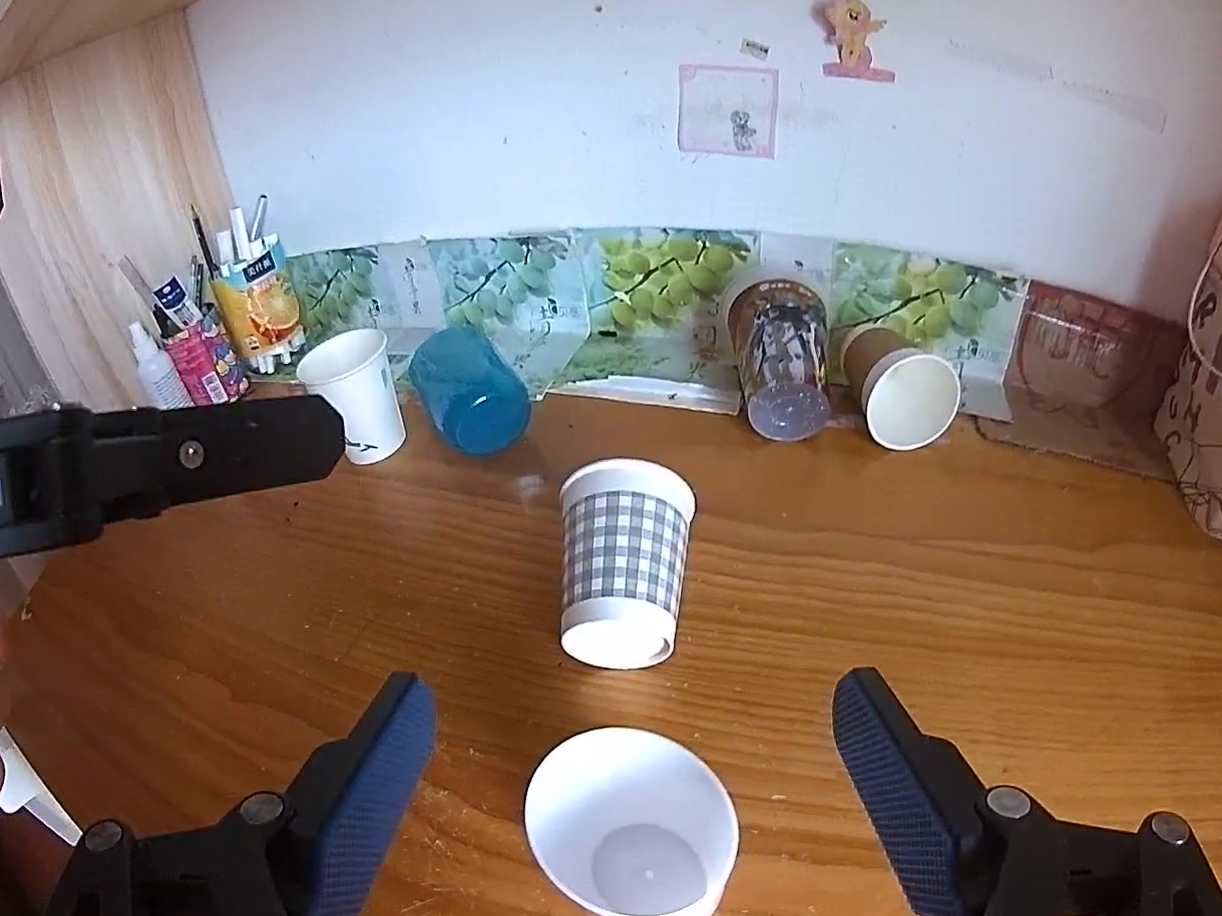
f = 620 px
Does a 0.1 m opening suffice to grasp the blue cup @ [474, 399] across its width? Format: JSON

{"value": true}

I'm wondering how far the blue cup @ [474, 399] is from the white cup @ [352, 372]. Give it in metres. Format: JSON

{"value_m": 0.091}

